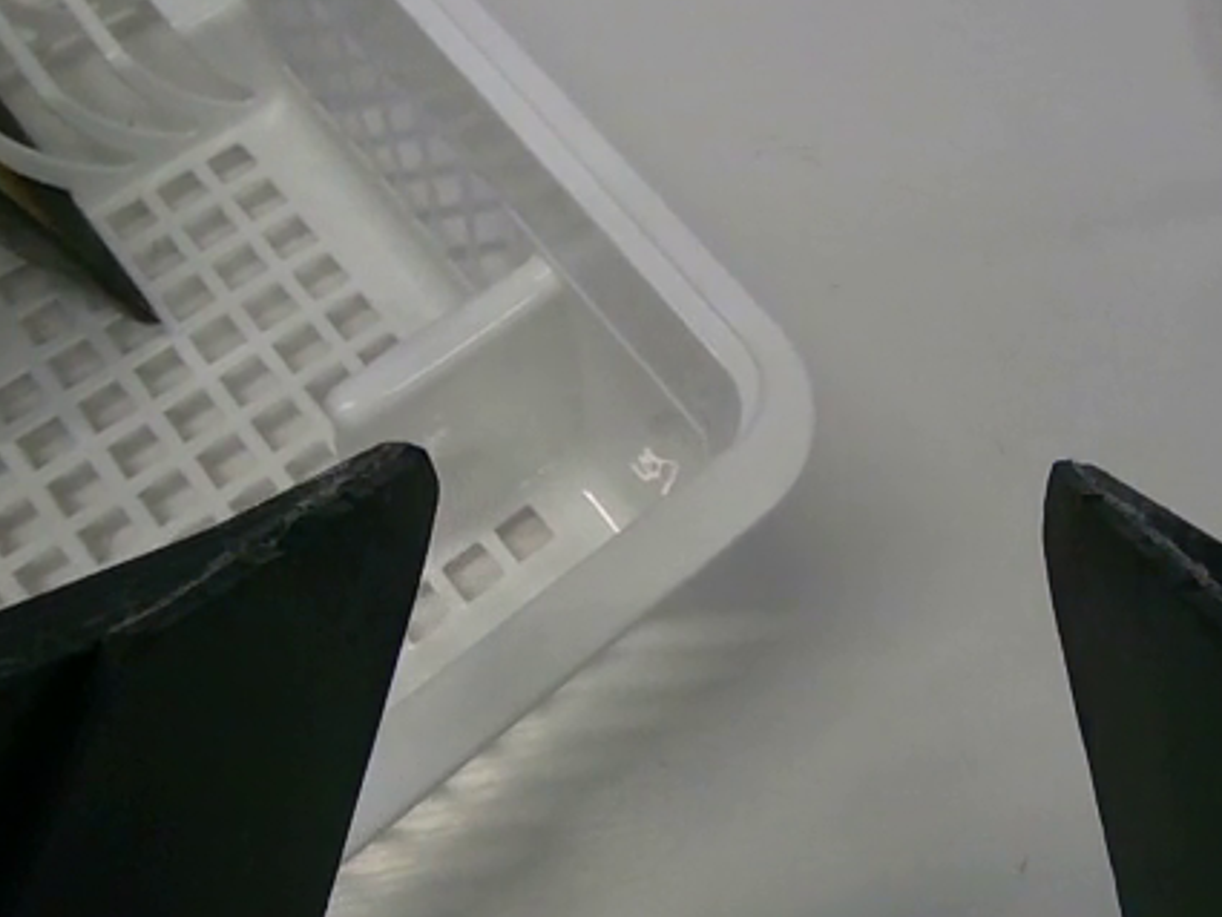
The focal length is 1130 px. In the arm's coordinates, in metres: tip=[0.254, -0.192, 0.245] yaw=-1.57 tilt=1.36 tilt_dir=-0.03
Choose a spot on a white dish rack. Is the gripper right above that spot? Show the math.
White dish rack: at (369, 217)
Where the gripper would land: (639, 743)
Offset right in the image ≈ -0.110 m
Offset up in the image ≈ 0.175 m
Image right, in the arm's axes = (cos(yaw), sin(yaw)) = (cos(-1.57), sin(-1.57)) = (0.001, -1.000)
Image up, in the arm's axes = (-sin(yaw), cos(yaw)) = (1.000, 0.001)
Move = offset right · image right + offset up · image up = -0.110 · (0.001, -1.000) + 0.175 · (1.000, 0.001) = (0.175, 0.110) m
New position = tip + move = (0.254, -0.192) + (0.175, 0.110) = (0.429, -0.082) m
Length of the move = √(0.175² + 0.110²) = 0.207 m
Lined up (within 0.02 m)? 0.207 ≥ 0.02, so no
